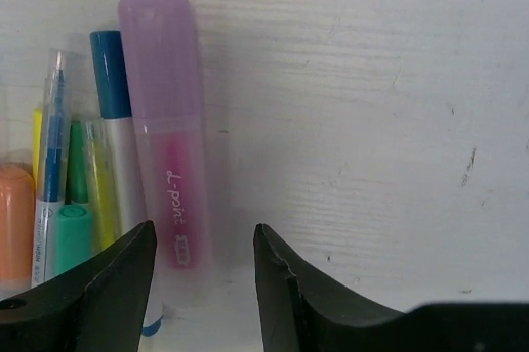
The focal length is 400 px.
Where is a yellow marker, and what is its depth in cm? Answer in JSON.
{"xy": [37, 111], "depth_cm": 15.0}
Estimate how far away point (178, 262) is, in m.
0.160
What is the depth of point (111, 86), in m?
0.139
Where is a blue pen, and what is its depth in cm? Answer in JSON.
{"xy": [54, 138], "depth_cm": 14.3}
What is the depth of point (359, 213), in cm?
16.2
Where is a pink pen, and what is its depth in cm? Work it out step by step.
Pixel: (157, 23)
Opposite edges: (139, 151), (203, 142)
Size in the image = √((203 − 139)² + (151 − 142)²) = 65 px
True size ≈ 2.3 cm
Depth = focal length × true size / size in the image = 400 × 2.3 / 65 = 14.2 cm
